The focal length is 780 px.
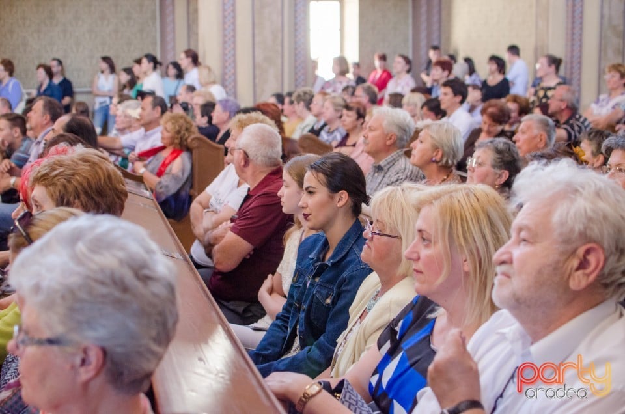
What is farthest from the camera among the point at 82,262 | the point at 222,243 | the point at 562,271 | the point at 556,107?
the point at 556,107

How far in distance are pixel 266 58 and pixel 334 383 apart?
25.1ft

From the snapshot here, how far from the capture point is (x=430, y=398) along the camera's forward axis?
1.81 metres

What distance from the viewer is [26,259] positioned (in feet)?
4.24

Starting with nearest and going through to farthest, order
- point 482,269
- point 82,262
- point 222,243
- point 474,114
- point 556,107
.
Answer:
1. point 82,262
2. point 482,269
3. point 222,243
4. point 556,107
5. point 474,114

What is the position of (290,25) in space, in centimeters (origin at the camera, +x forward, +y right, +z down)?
(953, -27, -224)

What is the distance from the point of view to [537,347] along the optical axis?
1.62 m

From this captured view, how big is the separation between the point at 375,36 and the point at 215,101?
7.67 m

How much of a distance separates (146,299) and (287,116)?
8.04 metres

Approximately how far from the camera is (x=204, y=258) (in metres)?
4.69

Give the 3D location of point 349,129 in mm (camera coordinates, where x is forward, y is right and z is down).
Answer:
(6930, 335, -695)

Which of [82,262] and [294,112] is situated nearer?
[82,262]

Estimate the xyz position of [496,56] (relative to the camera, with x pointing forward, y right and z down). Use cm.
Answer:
(1054, 250, -204)

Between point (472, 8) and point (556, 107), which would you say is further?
point (472, 8)

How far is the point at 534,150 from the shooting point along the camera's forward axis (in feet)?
17.4

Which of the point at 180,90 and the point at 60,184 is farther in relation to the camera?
the point at 180,90

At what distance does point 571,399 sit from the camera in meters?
1.58

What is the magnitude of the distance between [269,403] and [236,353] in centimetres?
34

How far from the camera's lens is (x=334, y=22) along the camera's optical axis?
15.6 metres

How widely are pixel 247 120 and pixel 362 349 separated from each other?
10.2ft

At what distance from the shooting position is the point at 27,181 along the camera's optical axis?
10.0ft

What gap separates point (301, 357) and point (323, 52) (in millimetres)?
13291

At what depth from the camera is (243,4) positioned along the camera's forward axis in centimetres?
926
